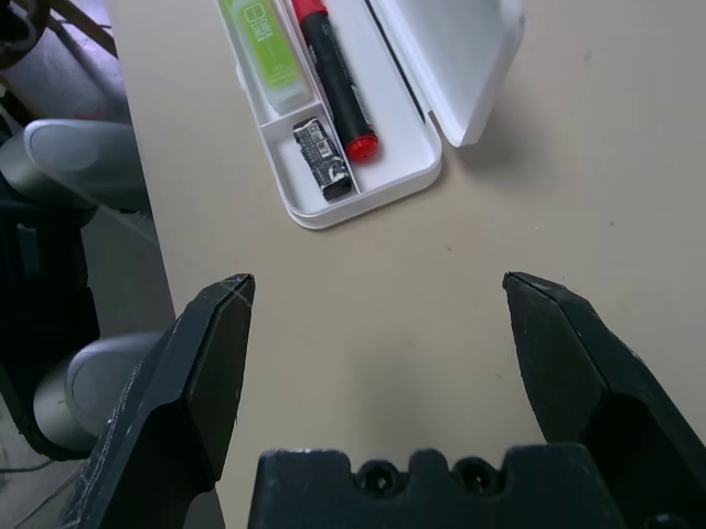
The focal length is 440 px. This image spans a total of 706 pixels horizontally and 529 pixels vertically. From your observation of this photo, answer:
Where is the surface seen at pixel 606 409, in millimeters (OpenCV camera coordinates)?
(46, 26, 77)

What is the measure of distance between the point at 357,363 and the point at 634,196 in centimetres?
15.7

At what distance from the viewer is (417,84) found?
228 mm

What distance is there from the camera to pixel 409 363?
0.675ft

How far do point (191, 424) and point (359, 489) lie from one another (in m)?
0.035

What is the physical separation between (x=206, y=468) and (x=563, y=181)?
0.207 m

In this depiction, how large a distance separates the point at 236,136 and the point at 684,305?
9.64 inches

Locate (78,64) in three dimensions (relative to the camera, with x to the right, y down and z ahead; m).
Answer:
(-0.856, -0.642, 1.381)

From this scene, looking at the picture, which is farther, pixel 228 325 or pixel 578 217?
pixel 578 217

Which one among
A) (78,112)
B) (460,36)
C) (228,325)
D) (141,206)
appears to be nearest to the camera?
(228,325)

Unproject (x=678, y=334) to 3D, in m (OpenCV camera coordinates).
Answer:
(0.147, 0.031, 0.190)

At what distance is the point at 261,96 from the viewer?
0.260 metres

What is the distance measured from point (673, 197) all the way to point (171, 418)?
0.236 m

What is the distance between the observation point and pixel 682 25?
0.228 meters

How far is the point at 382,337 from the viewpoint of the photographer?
211 millimetres

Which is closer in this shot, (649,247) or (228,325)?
(228,325)

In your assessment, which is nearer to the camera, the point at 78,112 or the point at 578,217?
the point at 578,217

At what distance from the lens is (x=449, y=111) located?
8.47 inches

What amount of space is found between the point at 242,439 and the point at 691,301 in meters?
0.216

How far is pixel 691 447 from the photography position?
0.220ft

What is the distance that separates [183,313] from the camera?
94 mm

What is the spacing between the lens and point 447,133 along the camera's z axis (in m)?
0.216

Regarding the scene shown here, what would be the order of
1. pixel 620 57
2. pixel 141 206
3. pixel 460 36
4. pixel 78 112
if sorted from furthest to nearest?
pixel 78 112 → pixel 141 206 → pixel 620 57 → pixel 460 36
